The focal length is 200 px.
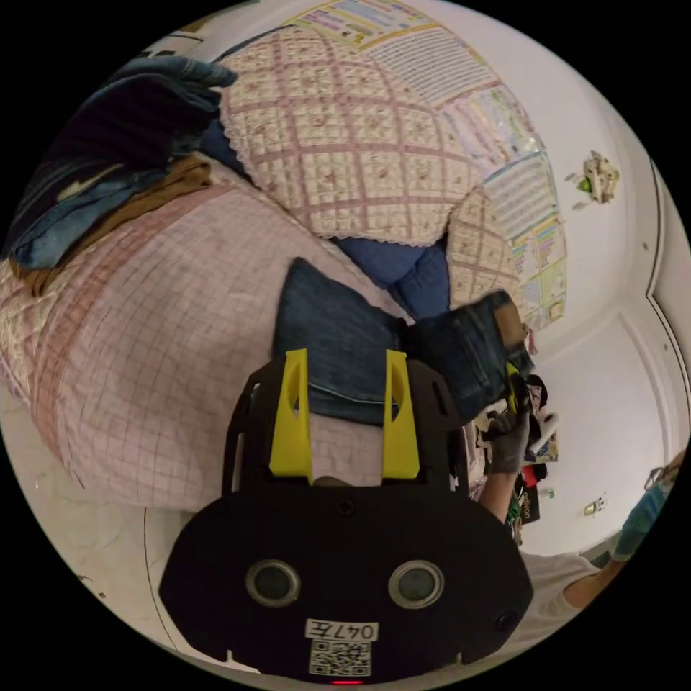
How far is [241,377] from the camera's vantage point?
0.375 m

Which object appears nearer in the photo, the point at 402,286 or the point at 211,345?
the point at 211,345

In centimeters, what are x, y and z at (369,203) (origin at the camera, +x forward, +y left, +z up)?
(83.2, -10.8, 72.4)

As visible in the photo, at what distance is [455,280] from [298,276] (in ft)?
3.831

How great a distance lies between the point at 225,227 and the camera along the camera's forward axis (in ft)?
1.626

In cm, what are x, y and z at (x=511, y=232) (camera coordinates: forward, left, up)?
(153.1, -178.2, 129.7)

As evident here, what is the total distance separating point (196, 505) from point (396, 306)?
143.0 cm

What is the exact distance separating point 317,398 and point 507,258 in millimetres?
1808

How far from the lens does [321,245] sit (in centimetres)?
91.9

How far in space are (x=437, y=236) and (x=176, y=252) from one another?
1.346 m

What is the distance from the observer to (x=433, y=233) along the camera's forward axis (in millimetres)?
1067

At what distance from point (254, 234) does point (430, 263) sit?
1115 mm

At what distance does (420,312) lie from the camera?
142.8 cm

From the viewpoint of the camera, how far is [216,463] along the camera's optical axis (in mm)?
270

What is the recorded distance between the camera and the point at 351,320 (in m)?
0.751

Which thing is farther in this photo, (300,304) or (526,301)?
(526,301)

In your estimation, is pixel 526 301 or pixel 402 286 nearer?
pixel 402 286

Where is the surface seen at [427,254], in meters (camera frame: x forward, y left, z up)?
(1.213, -0.542, 0.654)

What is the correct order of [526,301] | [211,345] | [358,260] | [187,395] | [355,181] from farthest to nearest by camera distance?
1. [526,301]
2. [358,260]
3. [355,181]
4. [211,345]
5. [187,395]

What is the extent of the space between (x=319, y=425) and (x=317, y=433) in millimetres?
21

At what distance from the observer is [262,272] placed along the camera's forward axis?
544 mm

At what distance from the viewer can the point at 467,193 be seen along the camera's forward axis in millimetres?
961

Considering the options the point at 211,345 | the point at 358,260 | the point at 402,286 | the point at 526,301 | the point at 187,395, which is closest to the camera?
the point at 187,395
